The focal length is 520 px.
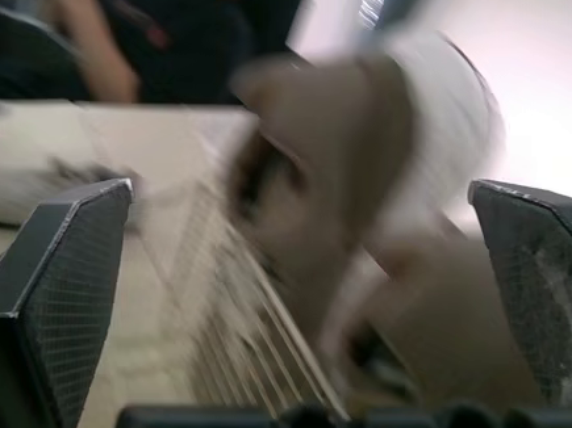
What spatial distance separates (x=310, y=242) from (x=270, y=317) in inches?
2.15

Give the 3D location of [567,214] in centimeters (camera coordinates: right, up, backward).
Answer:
(4.2, 0.0, -7.9)

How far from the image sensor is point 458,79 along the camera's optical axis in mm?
234

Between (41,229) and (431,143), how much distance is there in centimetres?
19.8

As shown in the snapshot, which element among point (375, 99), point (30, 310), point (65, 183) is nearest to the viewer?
point (30, 310)

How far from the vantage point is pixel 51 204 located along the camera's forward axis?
7.9cm

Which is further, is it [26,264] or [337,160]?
[337,160]

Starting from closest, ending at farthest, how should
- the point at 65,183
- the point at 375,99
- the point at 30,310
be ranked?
the point at 30,310, the point at 375,99, the point at 65,183

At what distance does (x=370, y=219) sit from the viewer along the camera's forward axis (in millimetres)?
258

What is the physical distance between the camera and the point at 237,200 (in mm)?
268

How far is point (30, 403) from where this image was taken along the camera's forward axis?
0.223 feet

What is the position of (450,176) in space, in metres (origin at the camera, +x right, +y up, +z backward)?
(0.081, 0.019, -0.258)

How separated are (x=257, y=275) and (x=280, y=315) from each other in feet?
0.105

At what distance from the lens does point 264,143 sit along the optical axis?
0.265 meters

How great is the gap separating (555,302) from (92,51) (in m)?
0.956

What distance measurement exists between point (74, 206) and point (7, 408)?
0.096 feet

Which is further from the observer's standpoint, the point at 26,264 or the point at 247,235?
the point at 247,235

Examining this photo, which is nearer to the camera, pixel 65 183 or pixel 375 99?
pixel 375 99

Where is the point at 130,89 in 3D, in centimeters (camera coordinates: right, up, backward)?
(-29.5, 23.6, -94.8)

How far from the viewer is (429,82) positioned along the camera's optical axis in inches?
9.04

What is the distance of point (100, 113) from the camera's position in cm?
71.6

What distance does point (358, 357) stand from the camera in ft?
0.683
